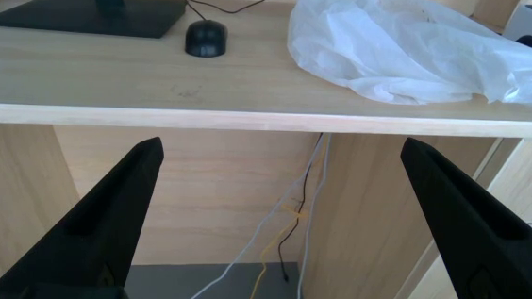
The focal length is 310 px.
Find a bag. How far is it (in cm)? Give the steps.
Position in the image: (378, 40)
Edges: (289, 40), (531, 48)
Size in pixels = sqrt((531 - 289)^2 + (48 - 40)^2) = 242 px
Physical size ≈ 22.4 cm
Depth = focal length * physical size / size in pixels = 310 * 22.4 / 242 = 28.7 cm
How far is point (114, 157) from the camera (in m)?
0.87
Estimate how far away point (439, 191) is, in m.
0.11
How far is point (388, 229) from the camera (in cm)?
55.0
